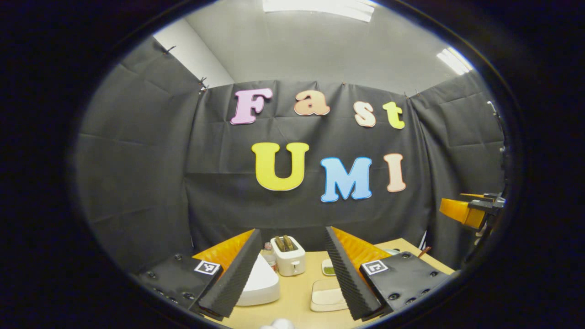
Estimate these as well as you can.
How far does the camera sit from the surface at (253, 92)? about 91 cm
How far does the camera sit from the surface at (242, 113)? about 91 cm
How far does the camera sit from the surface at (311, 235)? about 84 cm
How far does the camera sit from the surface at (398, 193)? about 85 cm
